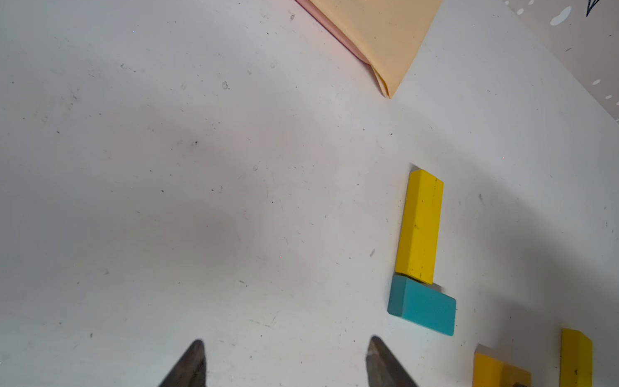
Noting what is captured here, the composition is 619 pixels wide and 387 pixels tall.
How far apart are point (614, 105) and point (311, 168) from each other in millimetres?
722

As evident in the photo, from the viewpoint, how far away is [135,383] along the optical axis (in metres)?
0.142

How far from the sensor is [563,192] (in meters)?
0.422

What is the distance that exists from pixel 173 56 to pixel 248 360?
0.194m

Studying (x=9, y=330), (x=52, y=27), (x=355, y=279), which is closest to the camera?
(x=9, y=330)

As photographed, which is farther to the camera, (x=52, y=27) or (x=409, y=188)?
(x=409, y=188)

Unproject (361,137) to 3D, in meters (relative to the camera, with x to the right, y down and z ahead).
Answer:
(0.045, -0.047, 0.254)

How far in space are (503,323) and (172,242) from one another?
12.80 inches

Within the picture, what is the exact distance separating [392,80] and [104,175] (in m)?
0.242

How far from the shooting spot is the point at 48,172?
5.40 inches

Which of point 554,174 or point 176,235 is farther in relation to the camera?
point 554,174

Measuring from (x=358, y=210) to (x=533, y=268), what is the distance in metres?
0.252

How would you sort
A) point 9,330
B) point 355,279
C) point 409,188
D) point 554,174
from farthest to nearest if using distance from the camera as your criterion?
point 554,174 > point 409,188 > point 355,279 > point 9,330

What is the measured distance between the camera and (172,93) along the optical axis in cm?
17.7

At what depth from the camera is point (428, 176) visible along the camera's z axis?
0.875ft

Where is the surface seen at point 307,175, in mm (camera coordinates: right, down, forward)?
(-2, -13, 219)

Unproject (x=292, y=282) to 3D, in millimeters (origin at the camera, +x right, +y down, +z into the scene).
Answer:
(-13, 59, 197)

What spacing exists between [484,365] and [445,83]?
272mm

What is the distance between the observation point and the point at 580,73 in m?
0.565

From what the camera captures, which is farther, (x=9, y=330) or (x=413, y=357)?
(x=413, y=357)

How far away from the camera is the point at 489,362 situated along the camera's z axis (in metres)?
0.273

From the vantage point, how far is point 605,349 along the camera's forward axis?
395mm

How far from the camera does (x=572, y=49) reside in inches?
21.04
